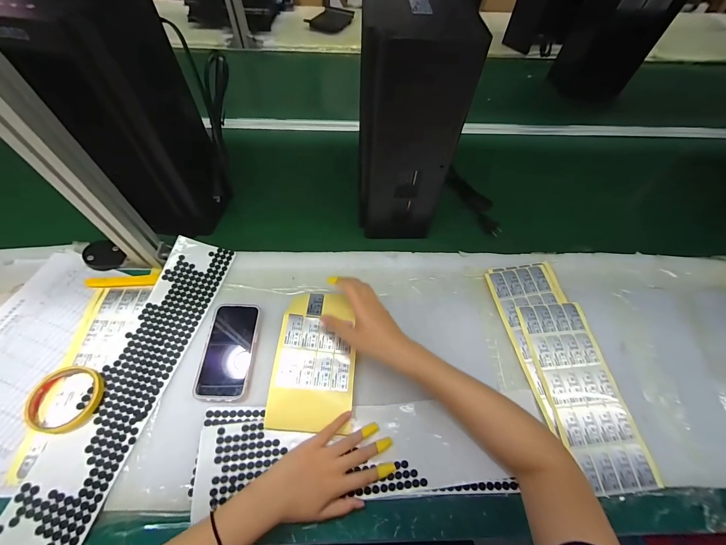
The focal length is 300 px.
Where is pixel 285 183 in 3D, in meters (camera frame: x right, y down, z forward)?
(-0.168, -0.194, 0.663)

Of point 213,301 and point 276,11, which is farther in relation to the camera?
point 276,11

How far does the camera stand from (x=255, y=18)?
1.024 m

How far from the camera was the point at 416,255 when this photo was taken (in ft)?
1.937

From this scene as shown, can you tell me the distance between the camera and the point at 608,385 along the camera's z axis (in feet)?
1.560

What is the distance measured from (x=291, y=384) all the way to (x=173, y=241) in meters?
0.351

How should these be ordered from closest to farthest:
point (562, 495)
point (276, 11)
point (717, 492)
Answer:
point (562, 495), point (717, 492), point (276, 11)

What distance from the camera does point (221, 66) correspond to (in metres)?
0.453

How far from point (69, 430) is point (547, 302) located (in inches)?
30.14

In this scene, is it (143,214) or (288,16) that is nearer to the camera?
(143,214)

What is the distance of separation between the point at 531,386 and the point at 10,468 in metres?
0.728

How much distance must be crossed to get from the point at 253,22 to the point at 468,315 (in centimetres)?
118.3

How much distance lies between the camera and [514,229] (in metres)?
1.094

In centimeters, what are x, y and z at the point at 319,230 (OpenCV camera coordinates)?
(-10.4, -10.2, 73.5)

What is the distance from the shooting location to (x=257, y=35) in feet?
3.470

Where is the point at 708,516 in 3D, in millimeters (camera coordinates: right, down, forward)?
(468, 331, 412)

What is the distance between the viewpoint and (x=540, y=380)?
1.578ft

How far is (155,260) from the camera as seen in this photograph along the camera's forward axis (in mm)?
542

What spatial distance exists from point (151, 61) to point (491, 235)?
64.1cm

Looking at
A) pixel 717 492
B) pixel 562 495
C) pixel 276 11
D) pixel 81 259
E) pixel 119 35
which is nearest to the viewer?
pixel 562 495

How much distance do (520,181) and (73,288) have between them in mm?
1249

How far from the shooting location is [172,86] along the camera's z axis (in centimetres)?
46.9
